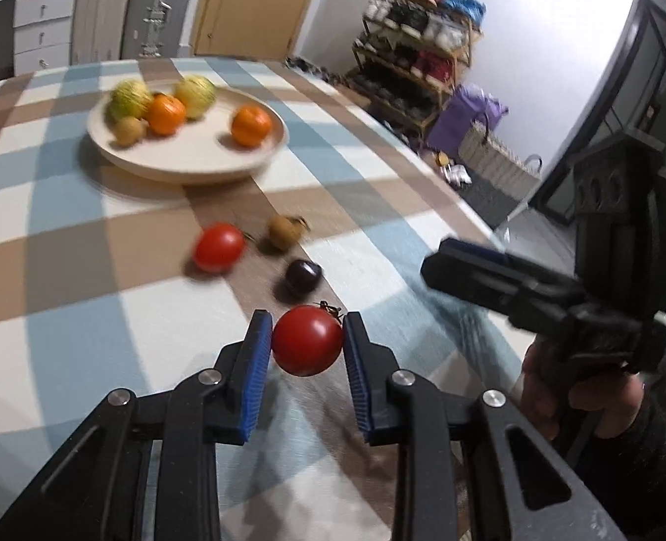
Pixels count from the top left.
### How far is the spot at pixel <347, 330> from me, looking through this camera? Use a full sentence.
From the lens, the spot at pixel <347, 330> is about 10.9 cm away.

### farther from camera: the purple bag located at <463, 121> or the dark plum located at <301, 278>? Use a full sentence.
Depth comparison of the purple bag located at <463, 121> and the dark plum located at <301, 278>: the farther is the purple bag.

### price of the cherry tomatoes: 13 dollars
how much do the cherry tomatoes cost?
the cherry tomatoes cost 13 dollars.

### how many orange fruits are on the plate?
there are two orange fruits on the plate.

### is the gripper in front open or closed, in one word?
closed

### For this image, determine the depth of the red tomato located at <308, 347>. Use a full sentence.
From the viewpoint of this photo, the red tomato located at <308, 347> is 11.0 cm away.

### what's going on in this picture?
a gripper is holding a small red tomato above a checkered tablecloth, with more small fruits and a plate of fruit behind it and a shoe rack in the background.

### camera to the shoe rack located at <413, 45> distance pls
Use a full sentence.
The depth of the shoe rack located at <413, 45> is 150.2 cm.

